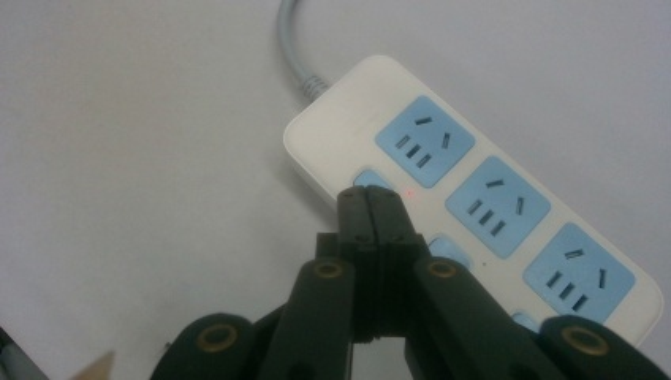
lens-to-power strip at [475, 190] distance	0.149 m
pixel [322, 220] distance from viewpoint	0.178 m
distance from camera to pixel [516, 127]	0.189 m
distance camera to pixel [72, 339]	0.164 m
